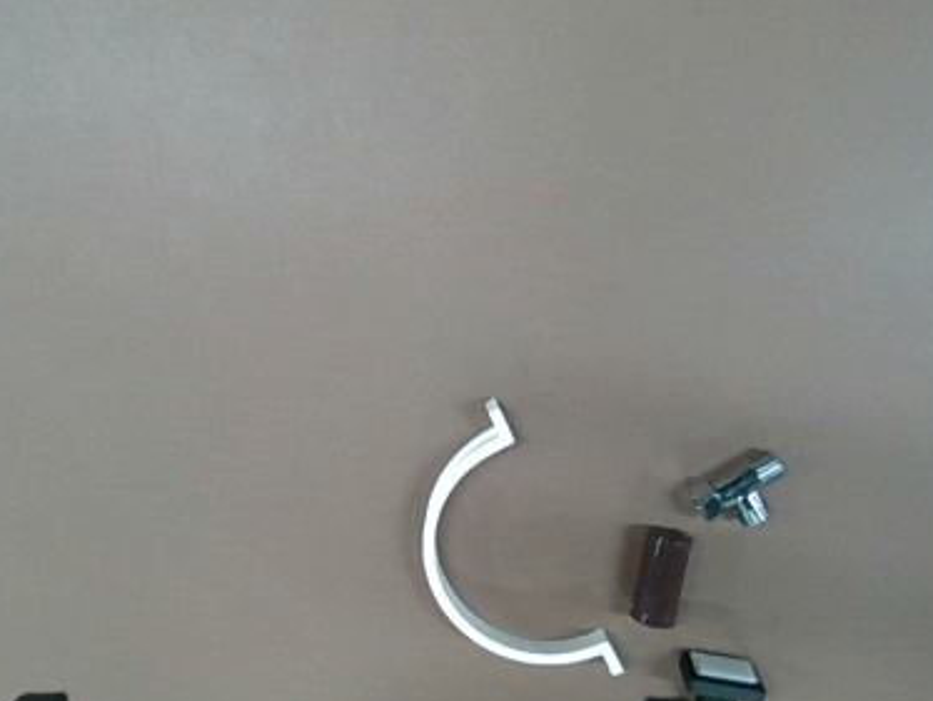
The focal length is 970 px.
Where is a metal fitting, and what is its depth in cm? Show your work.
Position in the image: (727, 490)
Opposite edges: (704, 516), (783, 469)
Size in pixels = √((783 - 704)² + (516 - 469)²) = 92 px
True size ≈ 5.8 cm
Distance = focal length · true size / size in pixels = 970 · 5.8 / 92 = 61.2 cm
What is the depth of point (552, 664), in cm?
66.1
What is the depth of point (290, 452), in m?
0.65
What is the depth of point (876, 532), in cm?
63.8
